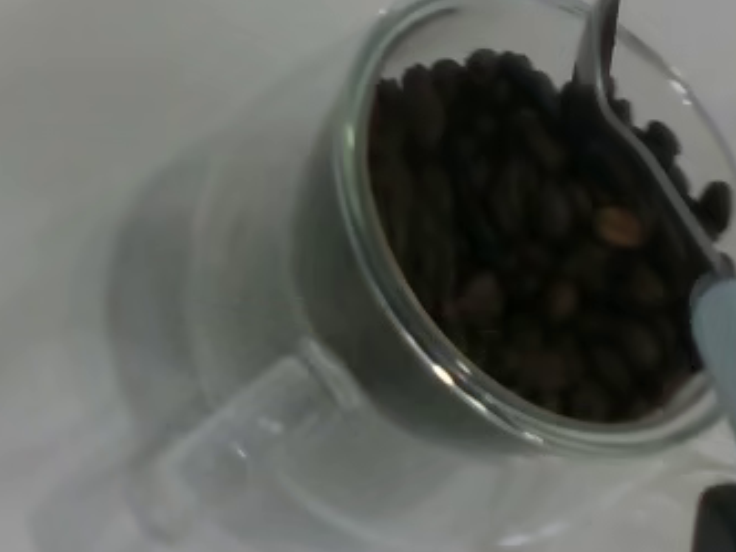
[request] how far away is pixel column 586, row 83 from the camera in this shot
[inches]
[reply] Somewhere near 10 inches.
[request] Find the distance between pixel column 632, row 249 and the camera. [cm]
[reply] It's 24 centimetres away.
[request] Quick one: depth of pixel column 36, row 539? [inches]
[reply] About 10 inches from the camera.
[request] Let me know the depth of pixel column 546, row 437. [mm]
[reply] I'd say 207 millimetres.
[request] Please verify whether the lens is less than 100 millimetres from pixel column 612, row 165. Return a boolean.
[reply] false
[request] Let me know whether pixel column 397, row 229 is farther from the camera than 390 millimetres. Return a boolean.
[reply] false
